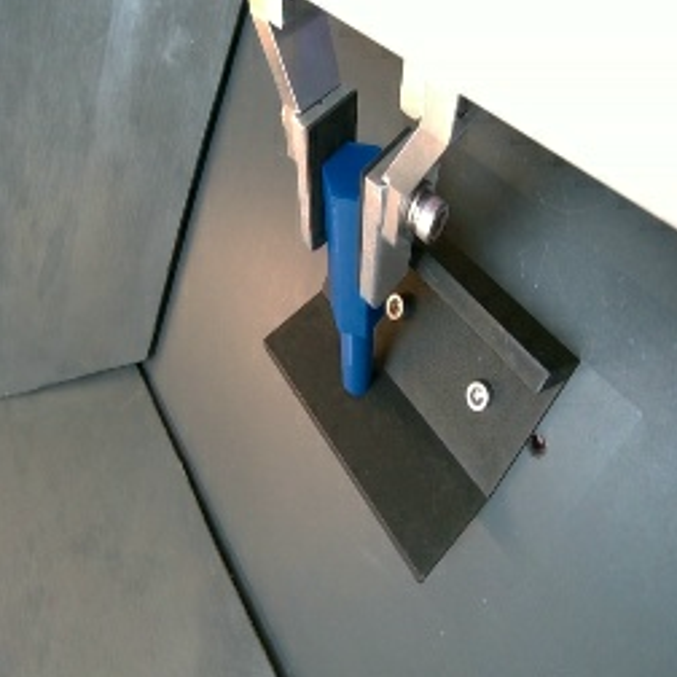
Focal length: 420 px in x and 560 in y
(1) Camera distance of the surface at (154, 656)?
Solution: 28.5 cm
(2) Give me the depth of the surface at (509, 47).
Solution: 6.4 cm
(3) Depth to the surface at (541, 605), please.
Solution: 17.7 cm
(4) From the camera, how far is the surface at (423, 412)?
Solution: 20.3 cm
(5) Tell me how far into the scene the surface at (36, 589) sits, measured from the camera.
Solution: 31.2 cm
